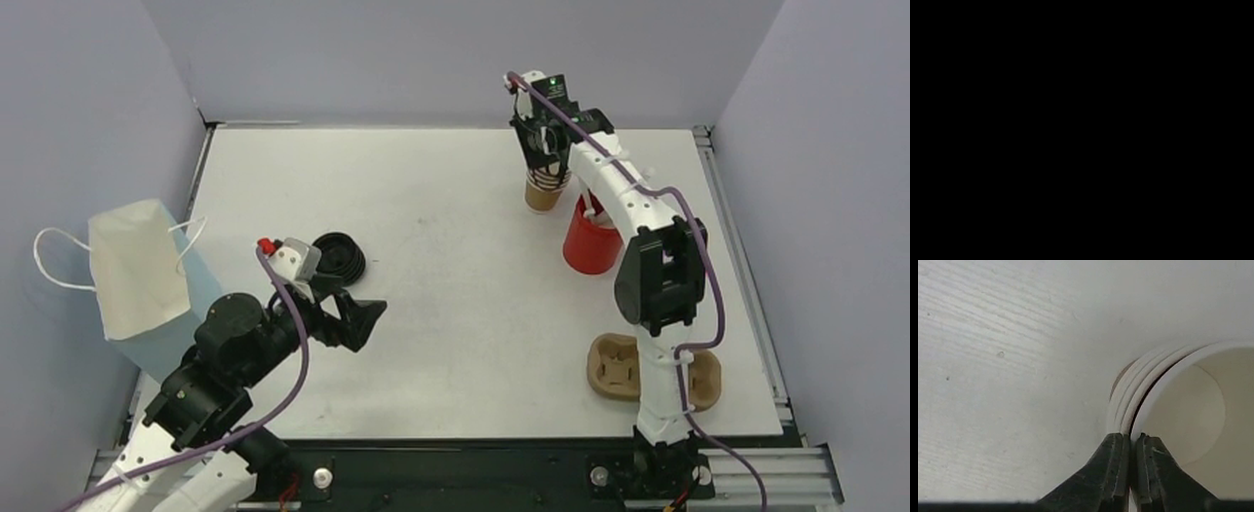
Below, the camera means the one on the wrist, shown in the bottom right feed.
Pick the nearer of the spot at (966, 419) and the spot at (1186, 406). Answer: the spot at (1186, 406)
Report the depth value at the spot at (1040, 475). A rough figure will do. Answer: 292 mm
how far away is the spot at (949, 448) from the camera in this shot
A rough figure will do. Answer: 288 mm
Estimate how far from the lens the spot at (1243, 312) is. A rough figure will do. Answer: 281 mm
Please estimate how far the spot at (1243, 312) lies from the spot at (1186, 406). A rough figure will do. Answer: 90 mm
Please report the distance between the lens and the spot at (1110, 260). A rough figure will do. Answer: 275 mm
Guess how far the spot at (1085, 436) is from the lens. A rough figure will do. Answer: 289 mm
